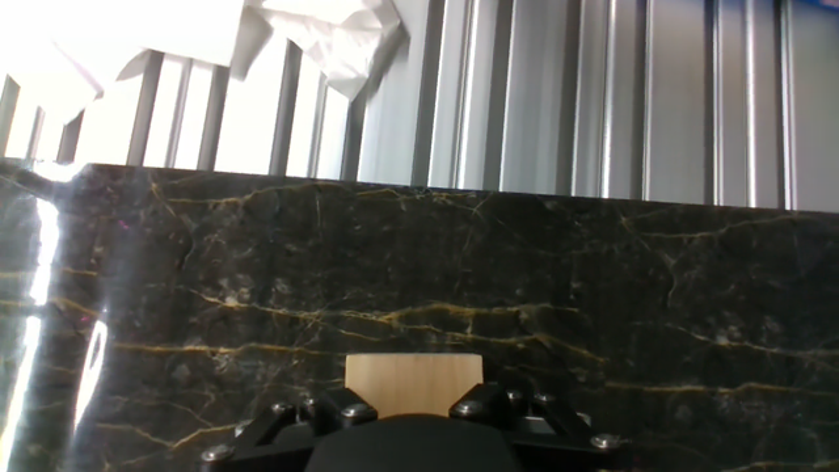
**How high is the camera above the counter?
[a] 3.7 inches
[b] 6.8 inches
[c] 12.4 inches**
c

